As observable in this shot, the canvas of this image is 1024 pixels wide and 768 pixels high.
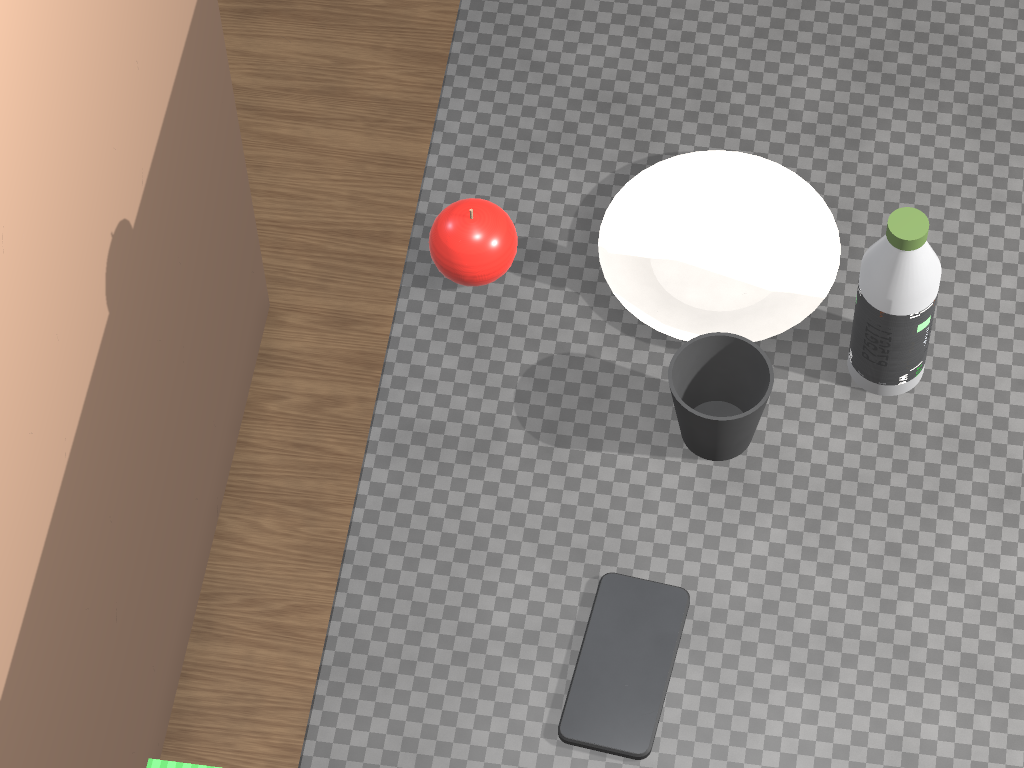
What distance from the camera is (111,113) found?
2.298 m

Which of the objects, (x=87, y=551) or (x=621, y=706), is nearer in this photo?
(x=621, y=706)

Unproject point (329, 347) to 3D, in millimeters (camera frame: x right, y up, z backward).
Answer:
(-204, 41, -3041)

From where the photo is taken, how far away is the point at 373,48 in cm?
327.9

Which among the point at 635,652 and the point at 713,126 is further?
the point at 713,126

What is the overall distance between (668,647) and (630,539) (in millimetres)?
99

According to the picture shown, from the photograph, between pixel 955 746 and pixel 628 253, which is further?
pixel 628 253

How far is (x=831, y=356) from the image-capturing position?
6.987 ft

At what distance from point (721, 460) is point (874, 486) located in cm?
11.7

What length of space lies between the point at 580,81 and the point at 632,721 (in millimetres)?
600

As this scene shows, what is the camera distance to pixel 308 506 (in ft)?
9.606

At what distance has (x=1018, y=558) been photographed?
202.6 centimetres

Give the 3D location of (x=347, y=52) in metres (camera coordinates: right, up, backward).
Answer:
(-0.198, 0.399, -3.277)

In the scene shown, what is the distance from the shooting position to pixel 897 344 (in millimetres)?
2049

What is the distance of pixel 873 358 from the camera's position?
2.072 meters

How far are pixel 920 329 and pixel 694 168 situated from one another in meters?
0.272

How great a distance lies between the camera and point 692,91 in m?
2.280
